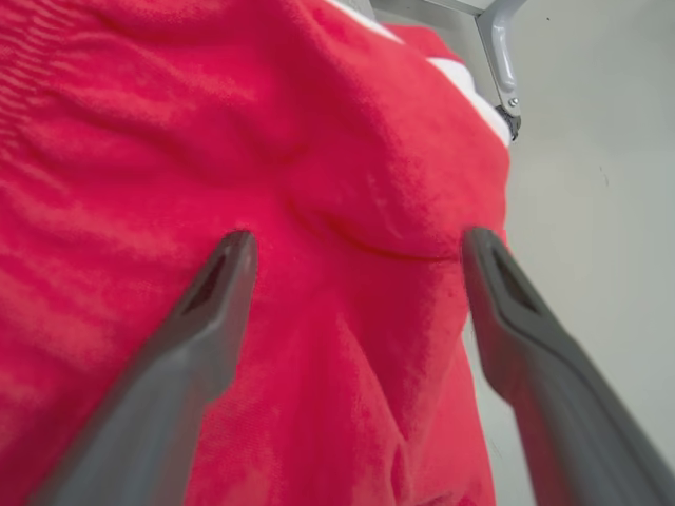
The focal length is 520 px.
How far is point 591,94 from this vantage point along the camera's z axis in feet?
3.806

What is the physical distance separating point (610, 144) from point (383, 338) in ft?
3.912

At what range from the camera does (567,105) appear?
1.089 m

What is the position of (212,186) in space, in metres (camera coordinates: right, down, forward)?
(-0.027, -0.015, 0.114)

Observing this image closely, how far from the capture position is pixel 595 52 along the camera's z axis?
4.107 feet

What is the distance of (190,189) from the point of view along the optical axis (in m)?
0.116

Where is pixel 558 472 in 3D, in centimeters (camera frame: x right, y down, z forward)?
(2.8, 2.7, 6.7)

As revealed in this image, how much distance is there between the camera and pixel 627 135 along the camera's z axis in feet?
3.863

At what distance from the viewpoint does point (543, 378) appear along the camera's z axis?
0.075 metres

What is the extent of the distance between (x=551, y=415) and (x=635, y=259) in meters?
1.090

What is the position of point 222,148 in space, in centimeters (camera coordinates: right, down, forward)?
(-2.5, -2.3, 11.0)

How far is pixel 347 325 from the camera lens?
12.3cm

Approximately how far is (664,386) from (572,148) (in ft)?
1.543

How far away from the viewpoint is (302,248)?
12.3cm

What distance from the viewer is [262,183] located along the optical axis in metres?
0.116

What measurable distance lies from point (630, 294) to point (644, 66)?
2.541 ft
